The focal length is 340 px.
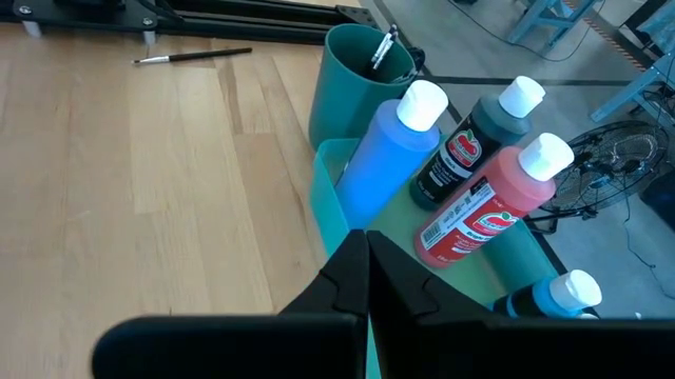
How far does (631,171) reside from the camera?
1428 mm

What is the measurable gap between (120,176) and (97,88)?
0.366 ft

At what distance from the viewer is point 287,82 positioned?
1.432 ft

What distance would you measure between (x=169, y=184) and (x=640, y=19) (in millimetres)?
5288

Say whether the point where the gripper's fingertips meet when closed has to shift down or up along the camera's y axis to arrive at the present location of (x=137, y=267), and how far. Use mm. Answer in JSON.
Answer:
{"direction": "down", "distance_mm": 44}

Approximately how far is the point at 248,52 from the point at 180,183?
8.64 inches

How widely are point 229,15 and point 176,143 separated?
235 mm

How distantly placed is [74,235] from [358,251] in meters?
0.271

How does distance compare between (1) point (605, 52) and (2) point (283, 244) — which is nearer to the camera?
(2) point (283, 244)

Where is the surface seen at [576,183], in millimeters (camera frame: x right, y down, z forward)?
(1066, -16, 1502)

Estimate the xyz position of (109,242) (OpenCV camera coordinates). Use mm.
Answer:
(-177, 43, 266)

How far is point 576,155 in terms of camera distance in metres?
1.636

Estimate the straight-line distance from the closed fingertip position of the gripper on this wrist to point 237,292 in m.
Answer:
0.200

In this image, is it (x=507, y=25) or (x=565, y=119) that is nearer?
(x=565, y=119)

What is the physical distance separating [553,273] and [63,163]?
1.435 ft

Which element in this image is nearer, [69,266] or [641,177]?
[69,266]

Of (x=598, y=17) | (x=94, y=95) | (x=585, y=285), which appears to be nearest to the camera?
(x=585, y=285)

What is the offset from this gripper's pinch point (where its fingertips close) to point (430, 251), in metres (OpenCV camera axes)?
(0.081, 0.043, 0.221)

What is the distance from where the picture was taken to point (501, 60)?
2.668 m

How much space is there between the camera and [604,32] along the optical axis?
3829 millimetres

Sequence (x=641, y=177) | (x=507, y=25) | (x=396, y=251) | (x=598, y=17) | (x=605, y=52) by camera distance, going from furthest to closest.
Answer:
1. (x=598, y=17)
2. (x=605, y=52)
3. (x=507, y=25)
4. (x=641, y=177)
5. (x=396, y=251)

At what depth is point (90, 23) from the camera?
35.7cm

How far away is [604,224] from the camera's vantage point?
1847 millimetres

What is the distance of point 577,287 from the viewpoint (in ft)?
0.838

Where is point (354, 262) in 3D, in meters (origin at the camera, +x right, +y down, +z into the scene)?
(0.004, 0.018, 0.080)

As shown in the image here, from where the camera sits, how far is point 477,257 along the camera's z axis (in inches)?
14.61

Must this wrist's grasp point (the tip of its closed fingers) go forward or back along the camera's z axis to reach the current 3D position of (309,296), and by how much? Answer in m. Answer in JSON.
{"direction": "back", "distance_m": 0.045}
